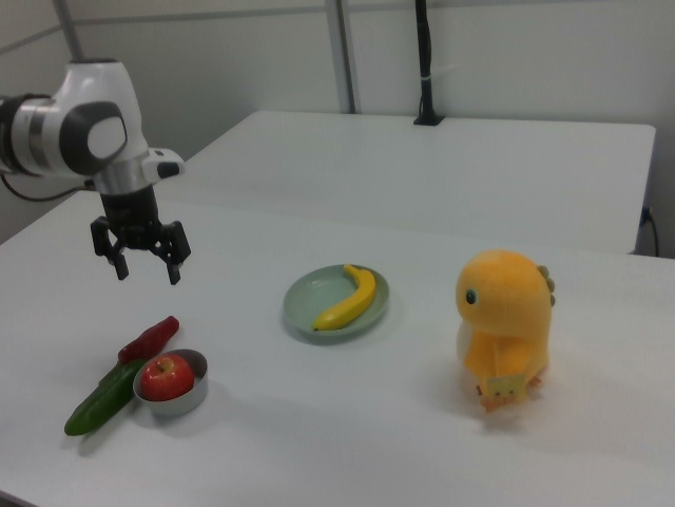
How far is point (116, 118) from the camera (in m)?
0.83
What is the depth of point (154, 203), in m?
0.96
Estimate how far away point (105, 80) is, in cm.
83.6
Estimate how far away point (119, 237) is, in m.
0.98
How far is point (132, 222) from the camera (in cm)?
94.1
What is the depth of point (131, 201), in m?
0.93
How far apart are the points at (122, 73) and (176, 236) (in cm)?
24.5
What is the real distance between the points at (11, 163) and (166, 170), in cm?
20.6
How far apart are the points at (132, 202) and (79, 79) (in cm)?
18.6
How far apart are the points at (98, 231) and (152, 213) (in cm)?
10.3
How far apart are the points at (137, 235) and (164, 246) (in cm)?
4.4
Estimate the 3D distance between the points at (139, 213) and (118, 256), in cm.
11.8
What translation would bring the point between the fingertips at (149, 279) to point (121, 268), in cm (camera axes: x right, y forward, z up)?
-4.4, -0.1, 1.7
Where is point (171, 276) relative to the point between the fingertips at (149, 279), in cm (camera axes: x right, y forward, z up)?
4.3, -2.9, 0.6
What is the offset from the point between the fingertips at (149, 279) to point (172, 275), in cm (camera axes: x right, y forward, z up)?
4.5, -2.8, 0.8
